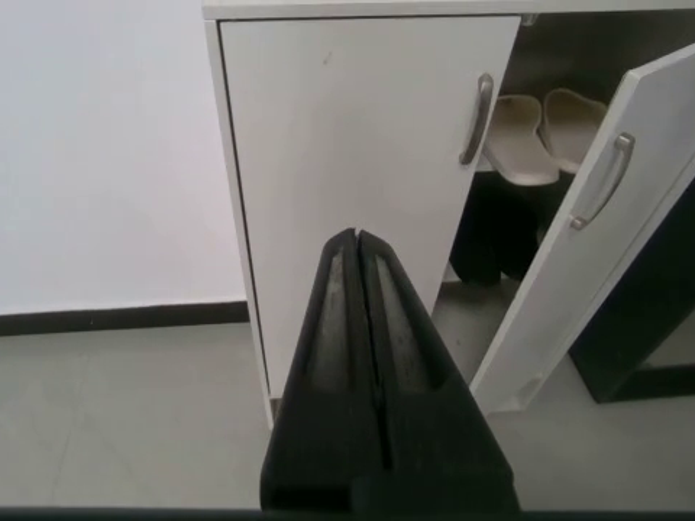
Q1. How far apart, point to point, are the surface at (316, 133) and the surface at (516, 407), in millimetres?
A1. Estimated: 794 millimetres.

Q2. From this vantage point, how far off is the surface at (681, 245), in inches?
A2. 30.8 inches.

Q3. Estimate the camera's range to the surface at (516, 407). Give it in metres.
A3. 1.001 metres.

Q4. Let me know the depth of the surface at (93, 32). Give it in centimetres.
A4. It's about 62.1 centimetres away.

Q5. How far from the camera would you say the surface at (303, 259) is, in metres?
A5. I'd estimate 0.567 metres.

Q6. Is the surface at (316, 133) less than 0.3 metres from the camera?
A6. No.

